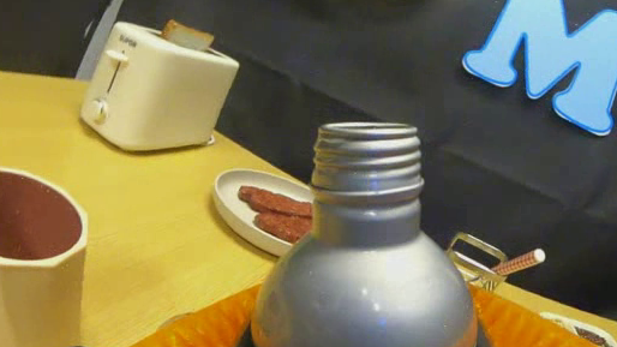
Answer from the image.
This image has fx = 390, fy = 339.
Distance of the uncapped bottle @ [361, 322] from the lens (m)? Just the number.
0.087

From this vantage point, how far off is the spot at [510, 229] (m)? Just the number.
0.652

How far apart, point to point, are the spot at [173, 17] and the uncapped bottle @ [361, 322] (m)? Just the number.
0.920

